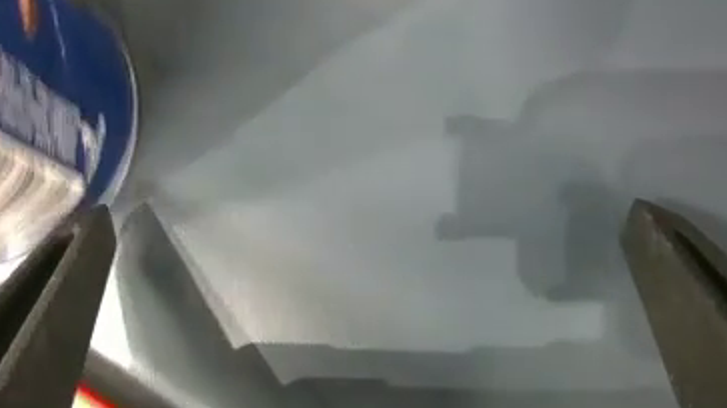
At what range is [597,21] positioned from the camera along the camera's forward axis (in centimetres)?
14.1

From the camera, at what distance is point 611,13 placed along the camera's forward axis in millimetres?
141

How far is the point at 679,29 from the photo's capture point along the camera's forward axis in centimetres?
14.0

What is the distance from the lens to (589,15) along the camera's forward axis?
14.1cm

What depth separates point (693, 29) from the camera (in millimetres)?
140

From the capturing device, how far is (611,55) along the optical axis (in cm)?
14.0

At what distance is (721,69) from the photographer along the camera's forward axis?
0.454 feet
